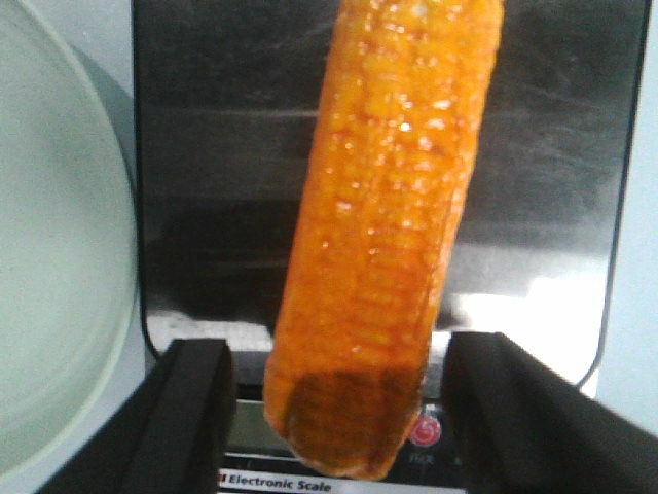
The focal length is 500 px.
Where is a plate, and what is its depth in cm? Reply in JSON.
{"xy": [67, 210], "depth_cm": 18.5}
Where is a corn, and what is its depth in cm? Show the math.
Position in the image: (409, 66)
Endpoints: (301, 214), (453, 245)
Size in pixels = sqrt((453 - 301)**2 + (245 - 214)**2) = 155 px
True size ~ 3.4 cm
Depth = focal length * true size / size in pixels = 500 * 3.4 / 155 = 11.0 cm
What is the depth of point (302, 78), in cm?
14.0
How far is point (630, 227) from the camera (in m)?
0.177
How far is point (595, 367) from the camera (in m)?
0.150
